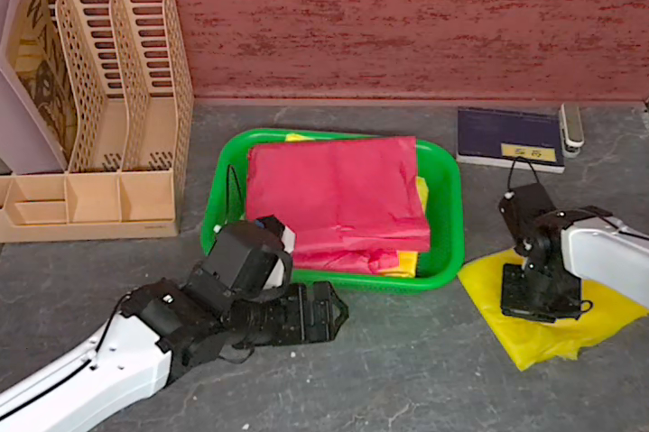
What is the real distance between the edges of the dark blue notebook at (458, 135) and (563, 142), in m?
0.183
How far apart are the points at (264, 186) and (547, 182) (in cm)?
49.3
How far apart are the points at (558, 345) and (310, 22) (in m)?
0.646
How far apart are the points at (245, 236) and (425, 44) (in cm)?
67.1
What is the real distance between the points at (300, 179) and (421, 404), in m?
0.359
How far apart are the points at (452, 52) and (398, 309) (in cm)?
48.3
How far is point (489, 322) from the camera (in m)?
0.952
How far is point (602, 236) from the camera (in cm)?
65.7
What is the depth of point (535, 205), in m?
0.812
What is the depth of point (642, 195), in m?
1.109
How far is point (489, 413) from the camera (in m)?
0.876
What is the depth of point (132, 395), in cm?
53.8
